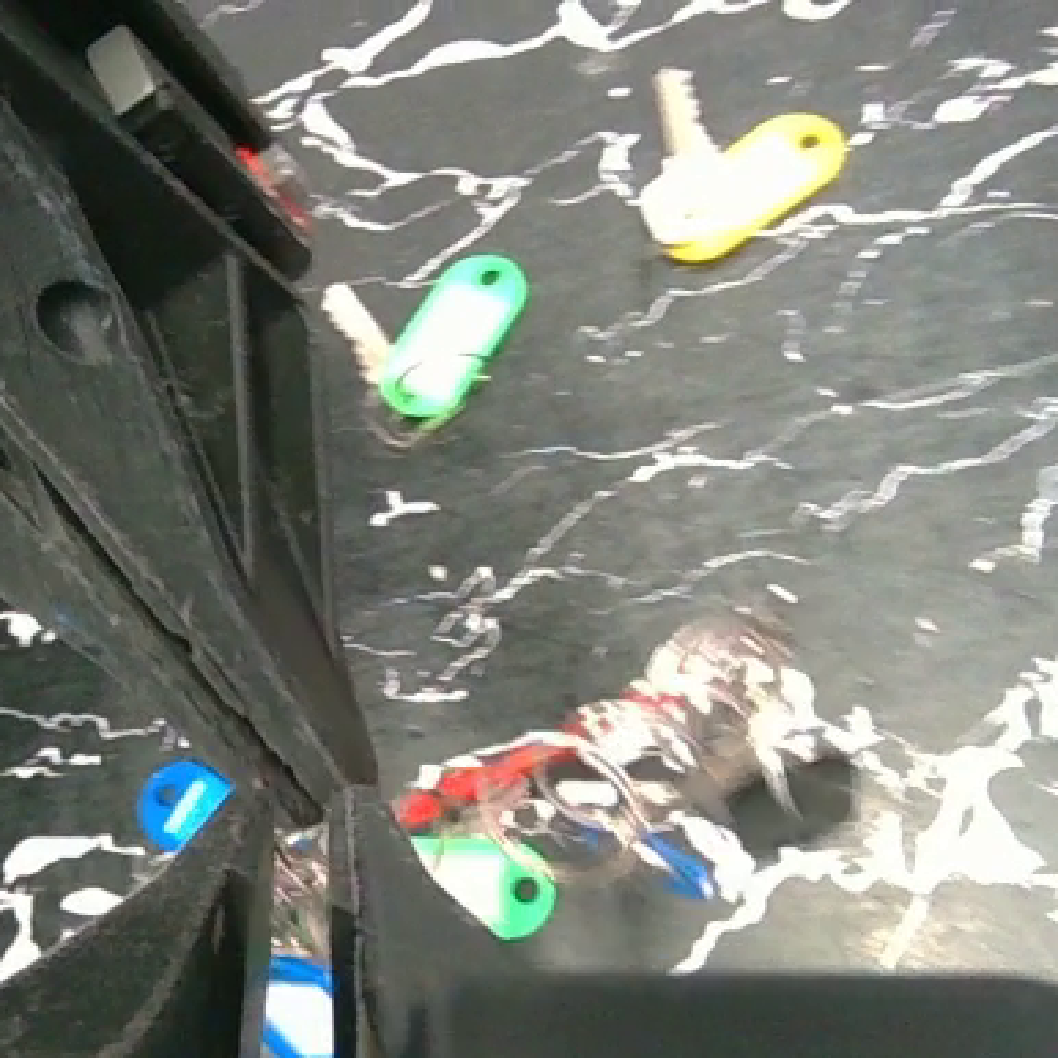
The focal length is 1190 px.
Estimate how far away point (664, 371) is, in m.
0.289
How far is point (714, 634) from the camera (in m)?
0.272
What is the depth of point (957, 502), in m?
0.263
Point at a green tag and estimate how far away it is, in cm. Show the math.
Position in the image: (464, 316)
Edges: (403, 415), (503, 257)
Size in the image = sqrt((503 - 403)**2 + (415 - 257)**2) = 187 px
True size ~ 4.9 cm
Depth = focal length * true size / size in the image = 1190 * 4.9 / 187 = 31.2 cm
